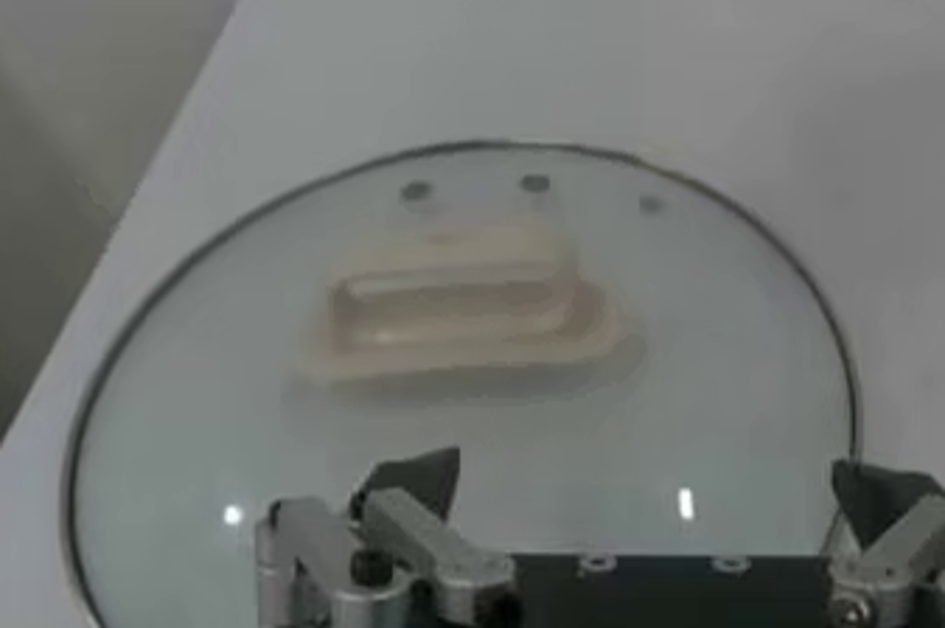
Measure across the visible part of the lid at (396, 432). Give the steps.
Physical size ≈ 28.4 cm
Edges: (70, 560), (803, 273)
Size in pixels = sqrt((803 - 70)^2 + (560 - 273)^2) = 787 px
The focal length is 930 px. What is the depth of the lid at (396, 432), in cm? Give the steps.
Depth = focal length * physical size / size in pixels = 930 * 28.4 / 787 = 33.6 cm
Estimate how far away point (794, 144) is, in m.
0.453
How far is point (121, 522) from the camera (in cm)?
30.5
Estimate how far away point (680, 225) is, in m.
0.404
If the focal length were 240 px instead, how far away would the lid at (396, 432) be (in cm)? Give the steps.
Depth = focal length * physical size / size in pixels = 240 * 28.4 / 787 = 8.7 cm
